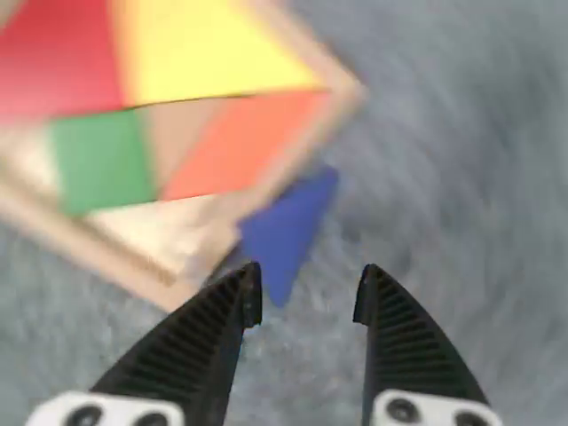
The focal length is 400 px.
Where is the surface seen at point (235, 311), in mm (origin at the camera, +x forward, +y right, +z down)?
(108, -15, 26)

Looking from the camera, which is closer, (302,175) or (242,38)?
(242,38)

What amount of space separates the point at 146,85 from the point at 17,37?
0.156 feet

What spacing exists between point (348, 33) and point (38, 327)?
18.4 cm

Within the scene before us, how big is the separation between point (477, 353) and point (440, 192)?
90 mm

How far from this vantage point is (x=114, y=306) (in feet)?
0.590

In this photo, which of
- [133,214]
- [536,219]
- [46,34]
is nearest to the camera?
[46,34]

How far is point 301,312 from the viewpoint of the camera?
190mm

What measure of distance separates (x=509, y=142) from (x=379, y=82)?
67 millimetres

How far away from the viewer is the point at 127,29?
0.478 ft

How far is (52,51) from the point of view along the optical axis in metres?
0.145

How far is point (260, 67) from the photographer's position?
15.2 cm

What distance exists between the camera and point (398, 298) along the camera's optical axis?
0.364ft

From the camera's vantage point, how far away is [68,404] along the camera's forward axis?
0.072 m

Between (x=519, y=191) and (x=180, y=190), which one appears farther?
(x=519, y=191)

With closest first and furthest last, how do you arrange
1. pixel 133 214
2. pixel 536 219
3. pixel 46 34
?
pixel 46 34
pixel 133 214
pixel 536 219

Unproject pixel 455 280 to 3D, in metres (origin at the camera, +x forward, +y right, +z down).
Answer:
(0.196, 0.080, 0.033)

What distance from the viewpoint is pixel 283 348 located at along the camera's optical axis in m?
0.193

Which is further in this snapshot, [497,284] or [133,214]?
[497,284]

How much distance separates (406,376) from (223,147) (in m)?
0.109

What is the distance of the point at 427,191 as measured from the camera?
183 millimetres

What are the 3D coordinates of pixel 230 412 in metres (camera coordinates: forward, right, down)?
(0.199, -0.031, 0.098)

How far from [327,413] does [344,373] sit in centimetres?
2.4
